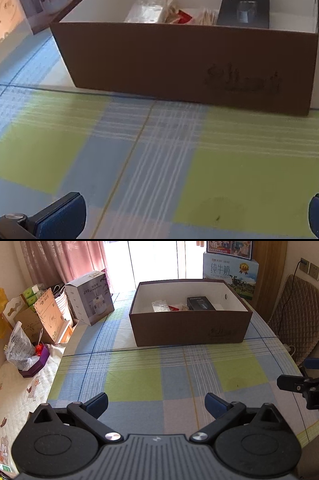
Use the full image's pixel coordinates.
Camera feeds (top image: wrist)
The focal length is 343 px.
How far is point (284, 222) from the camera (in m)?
0.312
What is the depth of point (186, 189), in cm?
35.4
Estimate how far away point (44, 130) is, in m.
0.447
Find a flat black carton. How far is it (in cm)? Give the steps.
Location: (244, 11)
Endpoints: (219, 10), (269, 11)
Size in pixels = √((269 - 219)² + (11 - 10)²) = 50 px
Real size ≈ 7.9 cm
Distance from the camera = focal length · real size / size in pixels = 343 · 7.9 / 50 = 54.2 cm
